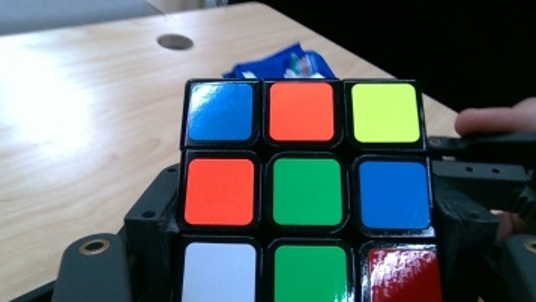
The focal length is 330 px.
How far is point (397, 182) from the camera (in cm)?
7.9
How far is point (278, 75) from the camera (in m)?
0.360
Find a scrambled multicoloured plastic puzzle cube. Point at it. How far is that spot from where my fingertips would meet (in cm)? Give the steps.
Where the fingertips would meet: at (288, 184), depth ≈ 11.2 cm
Scrambled multicoloured plastic puzzle cube: at (307, 250), depth ≈ 7.8 cm
Ahead = object depth − fingertip depth = 7.8 − 11.2 = -3.4 cm
Right of the fingertips ≈ 0.1 cm
Down from the fingertips ≈ 1.5 cm
Distance = √(ahead² + right² + down²) = √((-3.4)² + 0.1² + 1.5²) = 3.7 cm
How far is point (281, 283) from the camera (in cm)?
7.6
